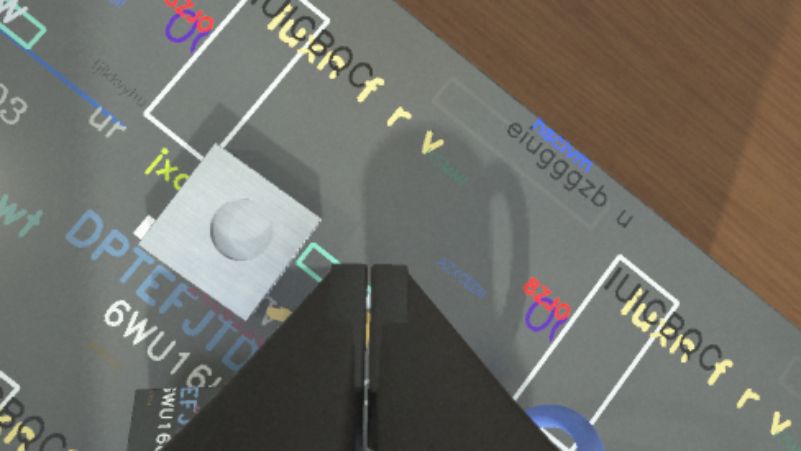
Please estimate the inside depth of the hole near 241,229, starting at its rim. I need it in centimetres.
0.7 cm
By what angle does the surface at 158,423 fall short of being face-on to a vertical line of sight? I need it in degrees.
23°
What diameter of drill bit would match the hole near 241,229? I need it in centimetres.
3.2 cm
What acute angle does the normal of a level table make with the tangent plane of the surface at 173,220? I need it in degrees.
90°
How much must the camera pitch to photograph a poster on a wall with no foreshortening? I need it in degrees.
83°
